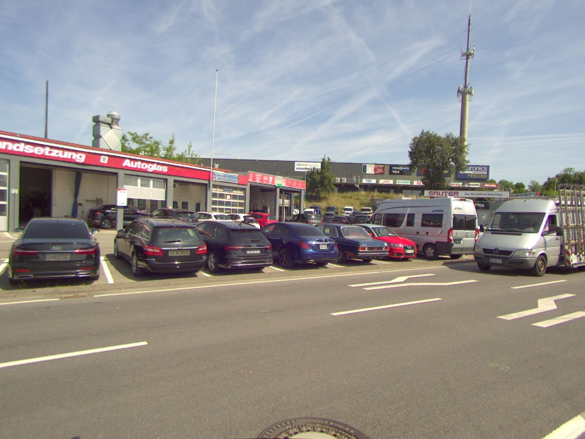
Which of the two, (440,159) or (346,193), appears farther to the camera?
(346,193)

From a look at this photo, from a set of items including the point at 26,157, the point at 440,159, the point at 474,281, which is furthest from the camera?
the point at 440,159

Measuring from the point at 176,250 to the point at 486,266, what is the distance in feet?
35.5

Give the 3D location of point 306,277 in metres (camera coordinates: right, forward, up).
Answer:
(0.39, 9.83, -1.50)

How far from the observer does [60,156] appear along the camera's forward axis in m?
19.0

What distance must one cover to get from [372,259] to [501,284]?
5.49m

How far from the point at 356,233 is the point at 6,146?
676 inches

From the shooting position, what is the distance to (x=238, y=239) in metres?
9.95

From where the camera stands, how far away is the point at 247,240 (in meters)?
10.1

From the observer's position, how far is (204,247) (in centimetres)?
990

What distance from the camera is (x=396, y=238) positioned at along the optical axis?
1528 cm

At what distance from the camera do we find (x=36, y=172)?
30249 millimetres

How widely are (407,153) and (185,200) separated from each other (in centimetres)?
4369

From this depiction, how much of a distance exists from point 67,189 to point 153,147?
22.7m

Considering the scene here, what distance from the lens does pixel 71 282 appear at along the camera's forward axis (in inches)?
318

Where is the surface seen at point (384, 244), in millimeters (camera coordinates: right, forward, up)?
(3436, 13741, -908)

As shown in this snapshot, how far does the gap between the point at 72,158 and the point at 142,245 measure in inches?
555

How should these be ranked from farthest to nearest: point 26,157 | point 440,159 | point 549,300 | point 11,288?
point 440,159 → point 26,157 → point 549,300 → point 11,288

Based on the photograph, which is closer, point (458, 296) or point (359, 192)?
point (458, 296)

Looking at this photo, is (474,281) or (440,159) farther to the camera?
(440,159)

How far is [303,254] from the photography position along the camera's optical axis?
11498 millimetres

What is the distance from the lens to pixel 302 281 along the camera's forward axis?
9.22m

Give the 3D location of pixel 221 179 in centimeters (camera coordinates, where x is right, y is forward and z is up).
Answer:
(-583, 2932, 317)
